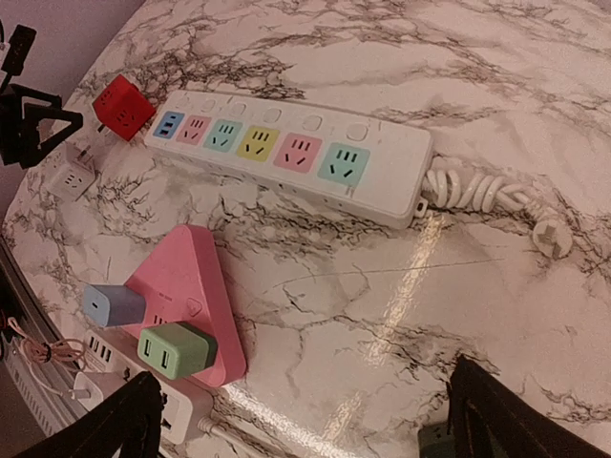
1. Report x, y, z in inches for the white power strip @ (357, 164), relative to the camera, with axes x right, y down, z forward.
(1.8, -1.9, 9.8)
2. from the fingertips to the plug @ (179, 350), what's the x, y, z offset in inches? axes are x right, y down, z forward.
(-3.1, 1.1, 3.9)
